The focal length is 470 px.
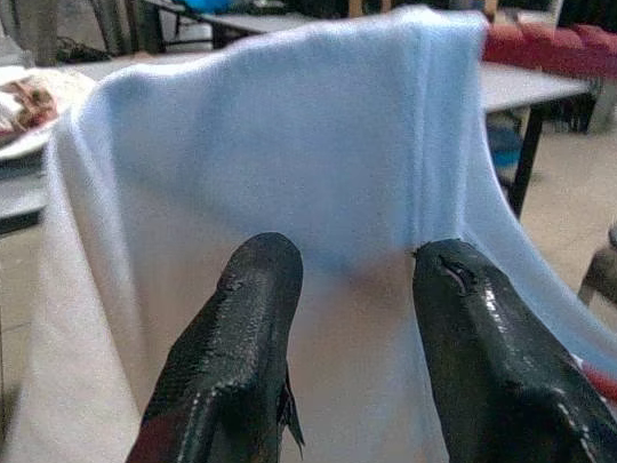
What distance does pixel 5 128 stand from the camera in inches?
20.36

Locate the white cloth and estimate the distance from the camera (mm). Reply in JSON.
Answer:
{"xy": [290, 144], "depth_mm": 104}

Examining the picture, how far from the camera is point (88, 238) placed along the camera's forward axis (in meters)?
0.120

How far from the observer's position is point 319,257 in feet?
0.356

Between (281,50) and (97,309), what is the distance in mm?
82

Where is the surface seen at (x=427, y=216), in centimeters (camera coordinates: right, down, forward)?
(2.5, -0.3, 9.8)

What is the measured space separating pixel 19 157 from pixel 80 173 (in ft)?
1.503

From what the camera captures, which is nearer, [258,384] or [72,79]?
[258,384]

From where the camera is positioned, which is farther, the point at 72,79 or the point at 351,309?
the point at 72,79

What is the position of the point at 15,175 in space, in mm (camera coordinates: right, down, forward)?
(-313, -60, 502)

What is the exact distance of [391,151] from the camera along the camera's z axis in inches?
3.79

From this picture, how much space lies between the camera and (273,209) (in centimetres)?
10.9

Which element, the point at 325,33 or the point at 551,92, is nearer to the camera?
the point at 325,33

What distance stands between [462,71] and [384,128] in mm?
18

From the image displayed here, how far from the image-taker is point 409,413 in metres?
0.107

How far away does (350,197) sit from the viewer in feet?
0.339

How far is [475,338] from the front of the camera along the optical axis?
2.62 inches

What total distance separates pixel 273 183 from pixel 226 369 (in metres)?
0.055
